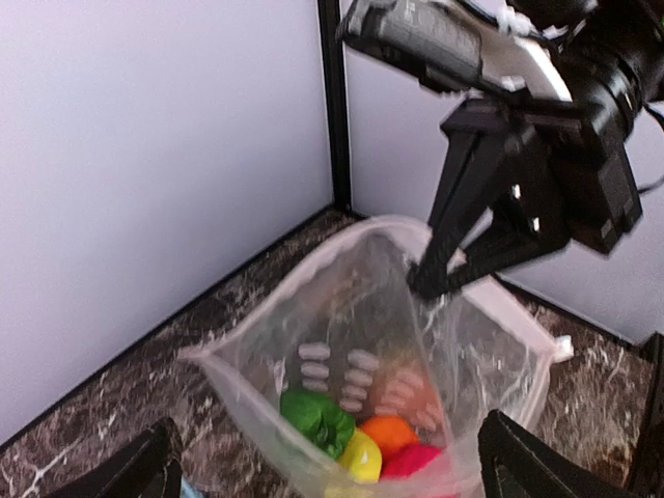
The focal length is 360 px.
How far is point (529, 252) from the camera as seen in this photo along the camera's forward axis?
14.7 cm

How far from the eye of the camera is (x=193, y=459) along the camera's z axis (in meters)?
0.379

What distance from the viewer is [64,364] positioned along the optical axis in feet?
1.477

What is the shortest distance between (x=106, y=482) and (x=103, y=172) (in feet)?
1.533

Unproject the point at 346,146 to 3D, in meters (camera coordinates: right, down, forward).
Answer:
(0.049, -0.220, 0.738)

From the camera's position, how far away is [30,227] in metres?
0.356

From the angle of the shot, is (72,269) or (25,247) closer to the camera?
(25,247)

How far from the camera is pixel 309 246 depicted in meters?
0.679

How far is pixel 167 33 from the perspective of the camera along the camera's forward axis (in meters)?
0.397

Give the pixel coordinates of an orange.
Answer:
(389,434)

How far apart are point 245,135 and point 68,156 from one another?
29.3 cm

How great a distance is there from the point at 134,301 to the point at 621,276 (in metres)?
0.812

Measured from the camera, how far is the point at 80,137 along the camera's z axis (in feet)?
1.215

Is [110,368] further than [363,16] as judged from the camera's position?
Yes

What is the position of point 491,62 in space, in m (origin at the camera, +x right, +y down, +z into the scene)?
(0.069, -0.077, 0.121)

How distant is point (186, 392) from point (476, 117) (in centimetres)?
48.6

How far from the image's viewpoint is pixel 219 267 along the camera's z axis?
64.0 centimetres
